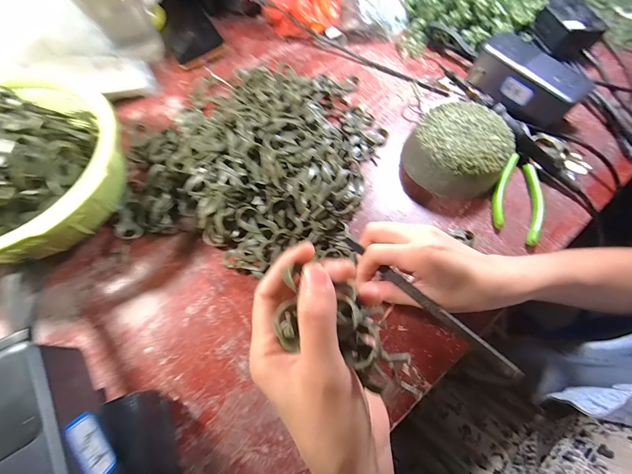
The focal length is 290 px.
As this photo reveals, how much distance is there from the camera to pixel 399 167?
0.344m

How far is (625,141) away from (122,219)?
58.9 centimetres

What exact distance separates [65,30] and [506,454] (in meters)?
0.636

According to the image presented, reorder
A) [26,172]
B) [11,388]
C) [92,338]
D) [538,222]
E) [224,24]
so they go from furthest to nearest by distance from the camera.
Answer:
[224,24] > [538,222] > [92,338] > [26,172] > [11,388]

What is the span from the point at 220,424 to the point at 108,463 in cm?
8.1

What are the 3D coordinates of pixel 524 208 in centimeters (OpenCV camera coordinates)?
(23.1, -3.2, 32.3)

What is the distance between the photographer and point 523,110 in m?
0.366

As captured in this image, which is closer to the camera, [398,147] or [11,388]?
[11,388]

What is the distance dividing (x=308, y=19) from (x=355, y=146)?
0.216 meters

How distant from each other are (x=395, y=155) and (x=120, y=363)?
1.156ft

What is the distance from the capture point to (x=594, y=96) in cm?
37.5

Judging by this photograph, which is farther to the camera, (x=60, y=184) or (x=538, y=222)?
(x=538, y=222)

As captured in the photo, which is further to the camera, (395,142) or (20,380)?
(395,142)

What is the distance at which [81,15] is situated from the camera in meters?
0.322

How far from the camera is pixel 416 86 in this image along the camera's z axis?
0.399 meters

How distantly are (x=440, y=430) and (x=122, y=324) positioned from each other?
359 millimetres

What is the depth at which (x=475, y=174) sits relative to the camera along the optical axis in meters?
0.298

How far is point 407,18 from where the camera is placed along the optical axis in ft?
1.452

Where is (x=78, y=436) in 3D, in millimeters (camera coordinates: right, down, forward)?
(-135, 114, 166)

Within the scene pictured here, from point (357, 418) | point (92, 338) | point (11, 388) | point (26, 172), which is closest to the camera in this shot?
point (357, 418)

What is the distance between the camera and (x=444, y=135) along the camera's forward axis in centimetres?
31.0

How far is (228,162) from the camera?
0.294m

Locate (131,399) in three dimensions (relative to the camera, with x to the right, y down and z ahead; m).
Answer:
(-0.128, 0.113, 0.203)
